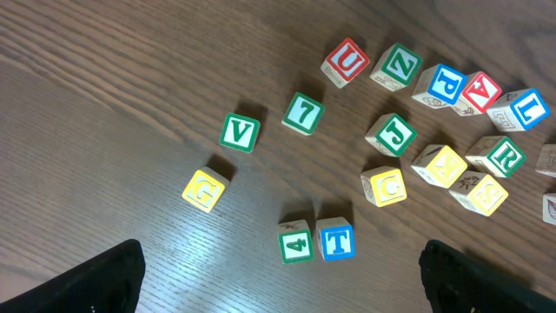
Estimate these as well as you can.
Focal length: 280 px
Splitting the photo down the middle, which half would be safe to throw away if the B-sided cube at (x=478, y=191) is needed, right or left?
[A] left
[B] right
[A] left

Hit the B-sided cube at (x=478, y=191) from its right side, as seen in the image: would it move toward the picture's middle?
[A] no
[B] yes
[B] yes

